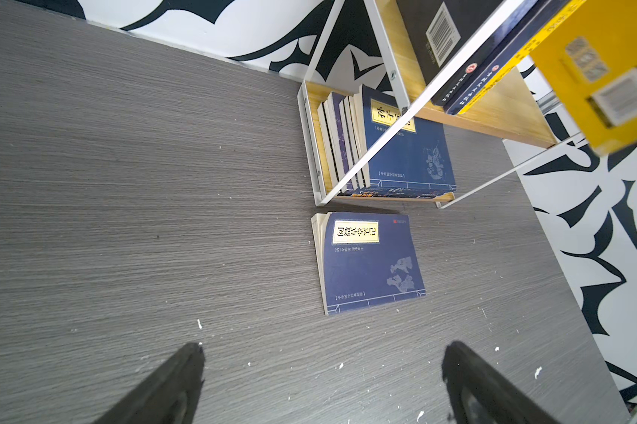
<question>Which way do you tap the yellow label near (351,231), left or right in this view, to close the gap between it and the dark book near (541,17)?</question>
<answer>right</answer>
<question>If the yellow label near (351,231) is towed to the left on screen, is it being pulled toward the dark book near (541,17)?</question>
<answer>no</answer>
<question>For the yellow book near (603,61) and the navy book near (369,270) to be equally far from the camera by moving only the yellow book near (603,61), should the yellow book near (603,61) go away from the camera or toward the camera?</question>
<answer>away from the camera</answer>
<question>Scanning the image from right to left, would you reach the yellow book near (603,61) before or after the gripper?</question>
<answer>before</answer>
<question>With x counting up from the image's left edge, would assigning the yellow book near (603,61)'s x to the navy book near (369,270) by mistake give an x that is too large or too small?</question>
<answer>too large</answer>
